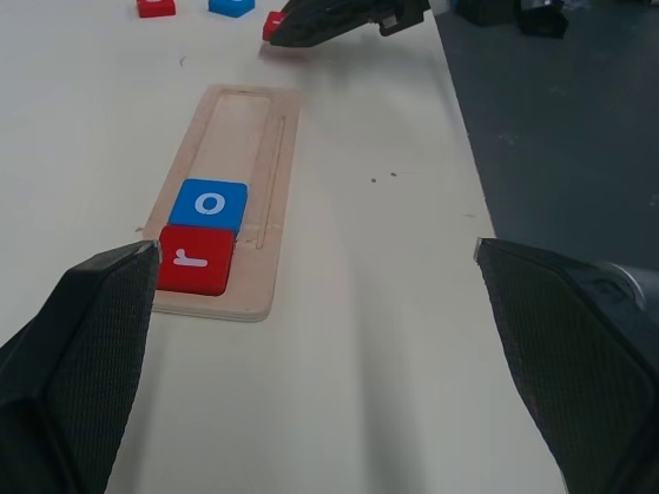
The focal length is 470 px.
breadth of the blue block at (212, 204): 0.034 metres
